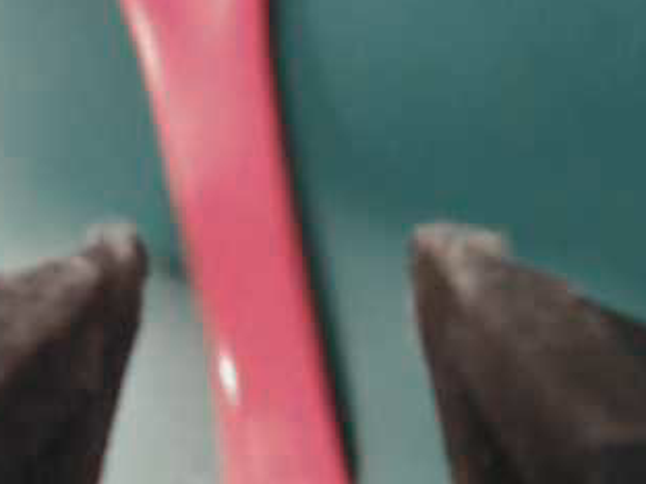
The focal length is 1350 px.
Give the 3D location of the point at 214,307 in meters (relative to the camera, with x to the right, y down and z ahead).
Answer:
(-0.015, 0.009, 0.180)

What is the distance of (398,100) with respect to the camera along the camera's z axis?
0.178 metres

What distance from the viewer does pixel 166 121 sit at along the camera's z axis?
17.3 centimetres

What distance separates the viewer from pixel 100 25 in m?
0.174

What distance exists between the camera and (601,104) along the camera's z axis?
0.178m

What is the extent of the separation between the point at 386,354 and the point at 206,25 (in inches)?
2.09

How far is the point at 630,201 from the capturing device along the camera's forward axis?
182mm

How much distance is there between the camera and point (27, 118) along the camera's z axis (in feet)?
0.584

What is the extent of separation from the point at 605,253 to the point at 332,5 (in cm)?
5.0

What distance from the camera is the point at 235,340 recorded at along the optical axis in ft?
0.595

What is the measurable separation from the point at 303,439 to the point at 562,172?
51mm

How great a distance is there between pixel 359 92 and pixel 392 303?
0.030 metres

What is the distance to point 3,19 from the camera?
6.84 inches

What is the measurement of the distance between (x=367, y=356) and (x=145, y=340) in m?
0.031

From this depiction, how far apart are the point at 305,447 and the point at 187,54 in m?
0.057

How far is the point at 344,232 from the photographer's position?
0.602 feet

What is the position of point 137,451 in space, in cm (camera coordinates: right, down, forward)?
(-2.7, 3.0, 19.3)

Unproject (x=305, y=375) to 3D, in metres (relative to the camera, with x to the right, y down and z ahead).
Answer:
(-0.002, 0.018, 0.184)
